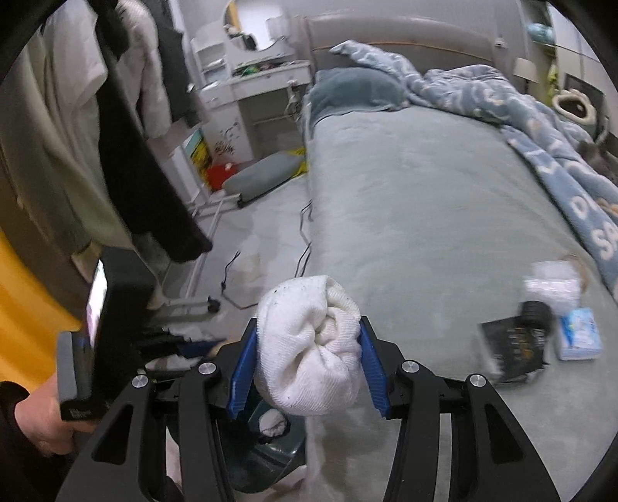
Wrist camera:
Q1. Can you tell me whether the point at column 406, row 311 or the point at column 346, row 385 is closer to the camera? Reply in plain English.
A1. Comparing how far the point at column 406, row 311 and the point at column 346, row 385 are from the camera, the nearer is the point at column 346, row 385.

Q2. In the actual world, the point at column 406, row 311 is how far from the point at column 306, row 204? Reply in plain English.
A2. Measured point to point, the point at column 406, row 311 and the point at column 306, row 204 are 988 mm apart.

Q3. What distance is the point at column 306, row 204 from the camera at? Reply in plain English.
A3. The camera sees the point at column 306, row 204 at a depth of 1128 mm.

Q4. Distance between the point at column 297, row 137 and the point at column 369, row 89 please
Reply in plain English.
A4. A string stretched from the point at column 297, row 137 to the point at column 369, row 89 would measure 978 mm.

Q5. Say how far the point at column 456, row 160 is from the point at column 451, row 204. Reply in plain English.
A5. A string stretched from the point at column 456, row 160 to the point at column 451, row 204 would measure 175 mm.

